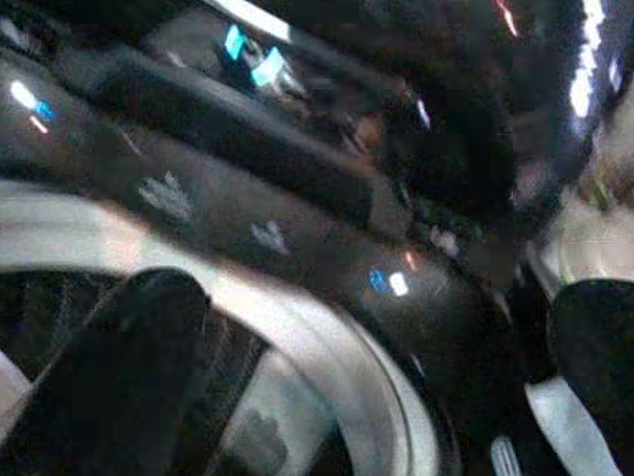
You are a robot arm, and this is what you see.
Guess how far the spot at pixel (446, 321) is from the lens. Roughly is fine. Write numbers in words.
four hundred thirty-four millimetres
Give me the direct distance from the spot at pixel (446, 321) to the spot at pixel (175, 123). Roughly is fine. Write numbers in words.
two hundred fifty-three millimetres
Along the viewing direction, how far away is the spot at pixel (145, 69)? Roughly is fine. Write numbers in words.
three hundred eighty-eight millimetres
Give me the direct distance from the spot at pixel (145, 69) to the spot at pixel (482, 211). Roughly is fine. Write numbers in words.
two hundred fifty-six millimetres
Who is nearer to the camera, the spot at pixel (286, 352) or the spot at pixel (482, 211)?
the spot at pixel (482, 211)
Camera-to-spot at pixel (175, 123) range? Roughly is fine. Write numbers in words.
four hundred eight millimetres
